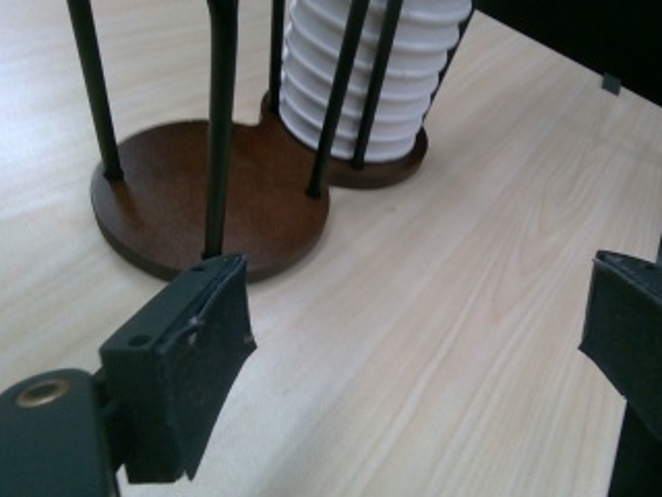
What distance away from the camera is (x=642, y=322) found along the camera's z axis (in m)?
0.062

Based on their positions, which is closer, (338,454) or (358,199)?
(338,454)

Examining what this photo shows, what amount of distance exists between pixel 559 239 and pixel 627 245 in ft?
0.186

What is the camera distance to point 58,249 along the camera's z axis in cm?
19.5

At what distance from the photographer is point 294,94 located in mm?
246

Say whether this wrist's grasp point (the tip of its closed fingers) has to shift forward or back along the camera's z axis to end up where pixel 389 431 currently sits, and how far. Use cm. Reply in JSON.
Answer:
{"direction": "forward", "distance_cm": 5.9}

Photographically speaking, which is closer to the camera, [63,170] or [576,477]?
[576,477]

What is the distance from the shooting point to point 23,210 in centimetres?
20.3

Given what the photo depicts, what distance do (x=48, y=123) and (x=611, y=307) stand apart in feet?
0.870

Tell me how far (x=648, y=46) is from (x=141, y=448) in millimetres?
1297

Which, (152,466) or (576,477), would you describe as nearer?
(152,466)

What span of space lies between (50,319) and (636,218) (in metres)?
0.355

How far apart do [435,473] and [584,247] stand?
0.183 metres

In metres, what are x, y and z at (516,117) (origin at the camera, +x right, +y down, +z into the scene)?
(0.157, -0.112, 0.367)

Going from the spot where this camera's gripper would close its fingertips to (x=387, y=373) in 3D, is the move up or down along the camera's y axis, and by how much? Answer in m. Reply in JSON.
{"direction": "down", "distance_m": 0.045}

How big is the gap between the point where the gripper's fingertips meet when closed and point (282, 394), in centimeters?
8.6

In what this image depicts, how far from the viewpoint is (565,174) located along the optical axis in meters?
0.324

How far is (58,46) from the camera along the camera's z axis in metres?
0.287

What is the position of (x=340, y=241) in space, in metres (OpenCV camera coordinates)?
(0.005, -0.004, 0.230)

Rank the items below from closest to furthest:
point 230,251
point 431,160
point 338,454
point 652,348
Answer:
point 652,348 < point 338,454 < point 230,251 < point 431,160

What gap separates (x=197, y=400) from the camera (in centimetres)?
7.9

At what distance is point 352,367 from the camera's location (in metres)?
0.185

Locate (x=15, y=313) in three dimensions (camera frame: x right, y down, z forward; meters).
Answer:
(-0.114, 0.024, 0.174)

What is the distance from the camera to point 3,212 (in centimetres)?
20.1

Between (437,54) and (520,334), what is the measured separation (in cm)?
14.6

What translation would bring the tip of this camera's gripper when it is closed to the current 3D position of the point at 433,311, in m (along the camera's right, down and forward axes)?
(0.029, 0.023, 0.101)

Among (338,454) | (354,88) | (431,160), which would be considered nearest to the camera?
(338,454)
